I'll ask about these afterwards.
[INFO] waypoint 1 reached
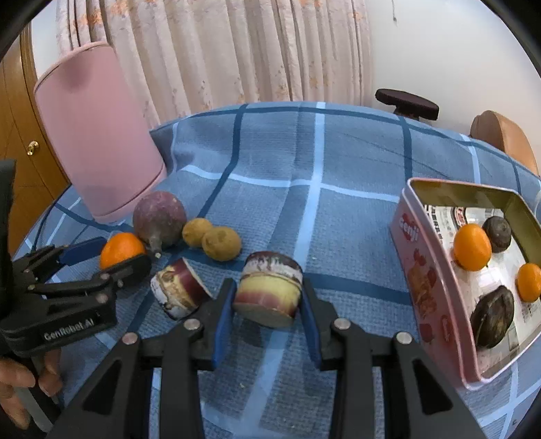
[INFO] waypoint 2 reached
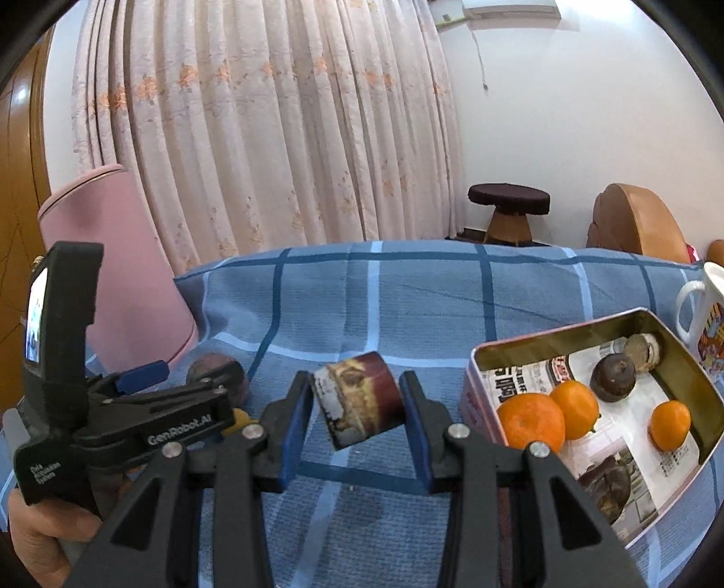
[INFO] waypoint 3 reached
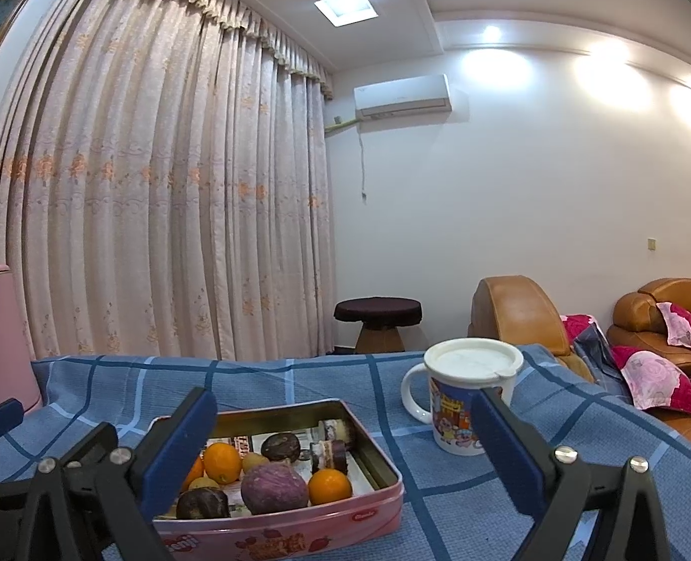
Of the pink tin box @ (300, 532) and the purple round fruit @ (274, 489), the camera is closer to the pink tin box.
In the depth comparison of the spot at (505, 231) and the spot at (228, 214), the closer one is the spot at (228, 214).
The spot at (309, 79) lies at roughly 231 centimeters from the camera.
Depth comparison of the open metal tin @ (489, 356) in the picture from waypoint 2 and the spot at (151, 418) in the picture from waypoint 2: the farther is the open metal tin @ (489, 356) in the picture from waypoint 2.
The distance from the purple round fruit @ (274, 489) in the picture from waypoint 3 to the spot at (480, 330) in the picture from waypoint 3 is 156 centimeters.
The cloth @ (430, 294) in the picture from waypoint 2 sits 24 centimeters from the camera.
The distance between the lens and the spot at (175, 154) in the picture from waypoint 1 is 28 centimeters.
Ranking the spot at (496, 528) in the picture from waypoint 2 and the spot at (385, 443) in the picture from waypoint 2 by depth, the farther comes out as the spot at (385, 443) in the picture from waypoint 2.
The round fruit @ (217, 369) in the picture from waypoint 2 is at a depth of 16 centimeters.
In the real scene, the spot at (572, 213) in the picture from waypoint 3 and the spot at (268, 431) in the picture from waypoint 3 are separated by 258 centimeters, point to point.
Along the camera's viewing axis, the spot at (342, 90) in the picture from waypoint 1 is 160 centimeters out.
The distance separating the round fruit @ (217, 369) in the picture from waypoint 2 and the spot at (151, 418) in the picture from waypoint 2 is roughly 7 centimeters.
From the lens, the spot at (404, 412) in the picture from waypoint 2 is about 10 centimeters away.
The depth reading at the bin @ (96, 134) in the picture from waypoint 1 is 16 centimeters.
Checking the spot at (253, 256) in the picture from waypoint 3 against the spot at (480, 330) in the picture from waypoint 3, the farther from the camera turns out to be the spot at (253, 256) in the picture from waypoint 3.
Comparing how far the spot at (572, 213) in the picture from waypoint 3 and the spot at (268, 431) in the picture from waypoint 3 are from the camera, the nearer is the spot at (268, 431) in the picture from waypoint 3.
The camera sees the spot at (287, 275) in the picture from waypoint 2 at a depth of 29 centimeters.
